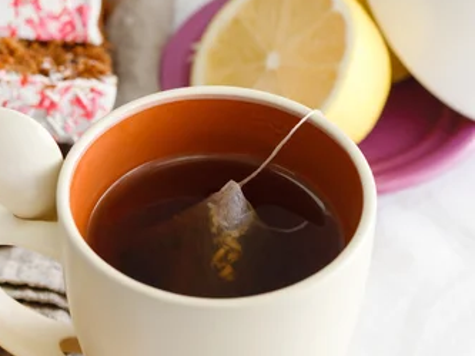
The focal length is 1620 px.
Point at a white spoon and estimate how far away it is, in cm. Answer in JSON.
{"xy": [13, 160], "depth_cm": 42.8}
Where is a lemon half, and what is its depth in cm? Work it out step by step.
Pixel: (300, 49)
Endpoints: (214, 17), (390, 80)
Size in pixels = sqrt((390 - 214)**2 + (80 - 17)**2) = 187 px
Actual size ~ 6.5 cm
Distance = focal length * actual size / size in pixels = 1620 * 6.5 / 187 = 56.3 cm
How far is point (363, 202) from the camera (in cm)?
43.4
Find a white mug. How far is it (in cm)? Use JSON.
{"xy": [166, 343], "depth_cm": 42.2}
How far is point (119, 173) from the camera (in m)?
0.464
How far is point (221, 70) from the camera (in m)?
0.576
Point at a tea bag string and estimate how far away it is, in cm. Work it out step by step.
Pixel: (278, 147)
Endpoints: (240, 187), (315, 108)
Size in pixels = sqrt((315 - 240)**2 + (187 - 108)**2) = 109 px
Actual size ~ 3.1 cm
Distance = focal length * actual size / size in pixels = 1620 * 3.1 / 109 = 46.1 cm
